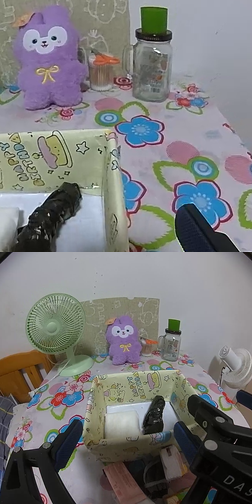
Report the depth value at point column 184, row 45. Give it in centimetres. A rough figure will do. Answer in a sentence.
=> The distance between the lens and point column 184, row 45 is 61 centimeters.
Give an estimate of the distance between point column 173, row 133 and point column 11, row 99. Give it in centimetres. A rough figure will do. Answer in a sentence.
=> The distance from point column 173, row 133 to point column 11, row 99 is 36 centimeters.
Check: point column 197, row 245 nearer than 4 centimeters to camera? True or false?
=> False
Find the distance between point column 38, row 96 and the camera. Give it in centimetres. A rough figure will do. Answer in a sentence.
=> Point column 38, row 96 has a depth from the camera of 47 centimeters.
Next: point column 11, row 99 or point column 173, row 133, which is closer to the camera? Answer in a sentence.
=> Of point column 11, row 99 and point column 173, row 133, the camera is closer to point column 173, row 133.
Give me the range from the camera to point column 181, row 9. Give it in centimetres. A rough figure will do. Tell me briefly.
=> The scene depth at point column 181, row 9 is 56 centimeters.
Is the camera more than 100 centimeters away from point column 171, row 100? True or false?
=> False
